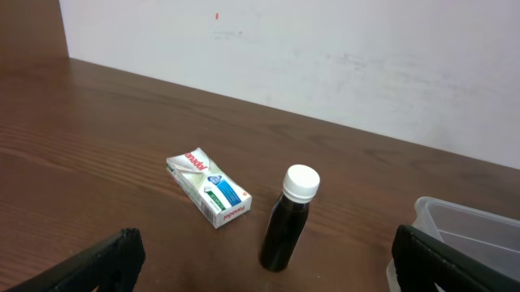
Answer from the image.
If I drag the smooth white Panadol packet at (221, 199) straight away from the white cap at (302, 178), which way does it move in the image, right or left?
left
Leave the rightmost of the two items and take the other. Which one gets taken, the smooth white Panadol packet at (221, 199) or the white cap at (302, 178)?
the smooth white Panadol packet
